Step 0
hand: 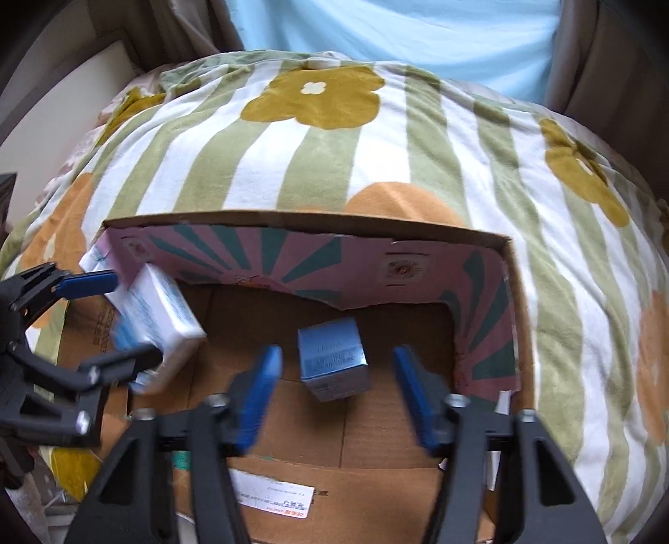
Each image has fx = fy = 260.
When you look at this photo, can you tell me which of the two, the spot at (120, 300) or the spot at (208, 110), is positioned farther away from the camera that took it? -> spot at (208, 110)
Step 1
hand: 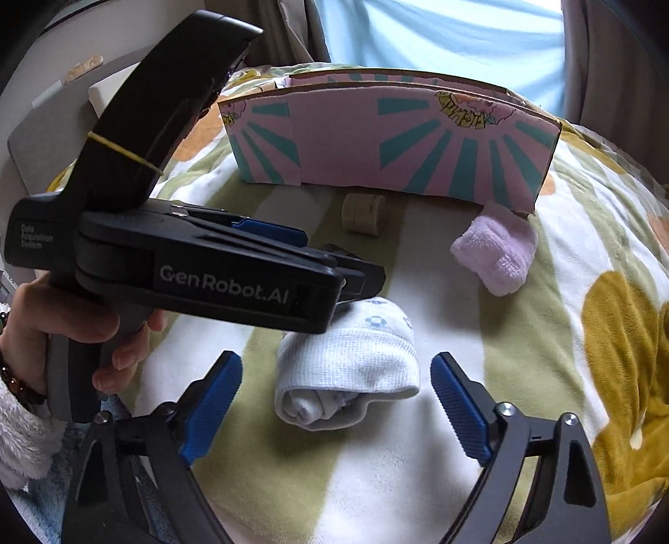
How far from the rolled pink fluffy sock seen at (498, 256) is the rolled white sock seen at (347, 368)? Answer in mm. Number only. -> 111
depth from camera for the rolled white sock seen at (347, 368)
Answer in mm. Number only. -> 93
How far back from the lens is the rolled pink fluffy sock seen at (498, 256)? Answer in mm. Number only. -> 130
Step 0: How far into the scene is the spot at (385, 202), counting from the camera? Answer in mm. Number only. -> 244
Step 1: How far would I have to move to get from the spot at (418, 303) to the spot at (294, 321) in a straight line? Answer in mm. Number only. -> 107
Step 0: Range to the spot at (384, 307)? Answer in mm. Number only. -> 207
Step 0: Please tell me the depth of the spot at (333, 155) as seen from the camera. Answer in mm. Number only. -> 278
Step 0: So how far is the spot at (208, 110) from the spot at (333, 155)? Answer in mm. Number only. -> 316
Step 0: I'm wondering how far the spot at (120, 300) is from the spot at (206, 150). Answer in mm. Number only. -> 226
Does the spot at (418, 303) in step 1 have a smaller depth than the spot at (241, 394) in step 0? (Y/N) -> N.
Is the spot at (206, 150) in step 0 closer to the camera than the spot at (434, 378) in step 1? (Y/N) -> N.
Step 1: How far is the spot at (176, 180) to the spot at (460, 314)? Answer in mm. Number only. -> 395
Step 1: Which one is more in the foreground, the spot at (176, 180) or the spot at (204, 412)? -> spot at (204, 412)
